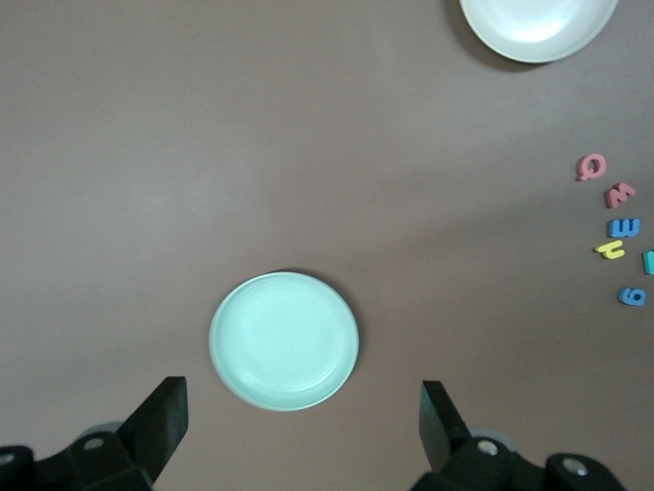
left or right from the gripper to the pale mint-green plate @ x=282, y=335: Left
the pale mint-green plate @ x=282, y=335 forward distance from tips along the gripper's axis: 39.0 centimeters
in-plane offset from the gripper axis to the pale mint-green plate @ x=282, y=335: Left by 5.8 centimeters / down by 9.3 centimeters
